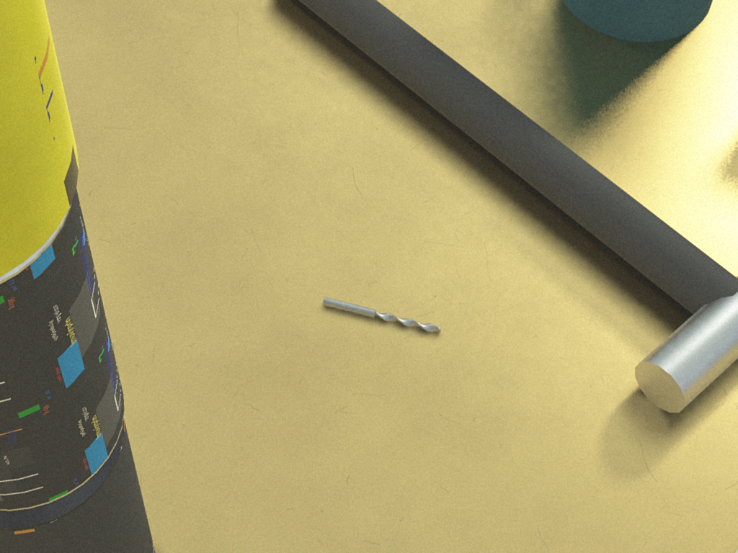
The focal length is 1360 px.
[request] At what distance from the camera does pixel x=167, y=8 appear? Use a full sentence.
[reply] The z-distance from the camera to pixel x=167, y=8 is 71.6 cm.
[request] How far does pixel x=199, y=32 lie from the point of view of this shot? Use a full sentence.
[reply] Pixel x=199, y=32 sits 70.7 cm from the camera.
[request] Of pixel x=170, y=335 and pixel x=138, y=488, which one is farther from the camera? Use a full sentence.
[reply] Of pixel x=138, y=488 and pixel x=170, y=335, the more distant from the viewpoint is pixel x=170, y=335.
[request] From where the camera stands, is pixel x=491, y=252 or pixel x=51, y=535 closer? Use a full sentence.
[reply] Of pixel x=491, y=252 and pixel x=51, y=535, the lower depth value goes to pixel x=51, y=535.
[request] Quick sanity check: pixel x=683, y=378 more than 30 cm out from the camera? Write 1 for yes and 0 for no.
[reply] 1
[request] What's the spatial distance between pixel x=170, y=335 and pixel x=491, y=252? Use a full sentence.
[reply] A straight line from pixel x=170, y=335 to pixel x=491, y=252 would be 15.3 cm long.
